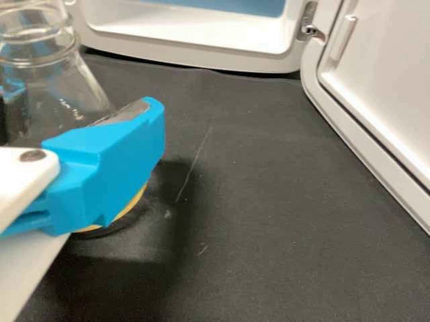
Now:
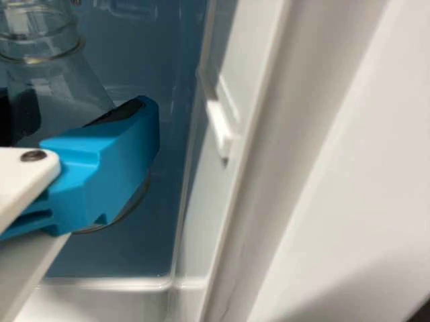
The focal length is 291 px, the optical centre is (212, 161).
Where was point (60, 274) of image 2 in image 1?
[218, 10]
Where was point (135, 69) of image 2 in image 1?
out of view
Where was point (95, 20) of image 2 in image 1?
out of view
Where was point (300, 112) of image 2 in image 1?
out of view
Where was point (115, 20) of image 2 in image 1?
out of view
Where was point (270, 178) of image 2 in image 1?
out of view
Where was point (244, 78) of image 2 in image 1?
out of view
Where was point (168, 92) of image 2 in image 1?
out of view
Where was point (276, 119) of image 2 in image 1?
out of view
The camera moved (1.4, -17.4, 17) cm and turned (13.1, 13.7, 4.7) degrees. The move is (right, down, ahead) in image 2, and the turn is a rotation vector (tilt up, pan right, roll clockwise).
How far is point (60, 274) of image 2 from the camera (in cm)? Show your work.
In image 1: (218, 10)
Lens distortion: small
Without the rotation = (218, 10) rotated by (-13.1, -13.7, -4.7) degrees = (140, 87)
Parallax in y = 87 - 274 = -187 px
Pixels from centre = 87 - 161 = -74 px
Depth = (focal length * move down - pixels from centre * move ahead) / parallax = (291 * (-17.4) - (-74) * 17) / (-187) = (-5063.4 - (-1258)) / (-187) = -3805.4 / (-187) = 20.3 cm
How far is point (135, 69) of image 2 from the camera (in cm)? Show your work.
In image 1: out of view, so can't triangulate
Estimated depth: about 25.4 cm
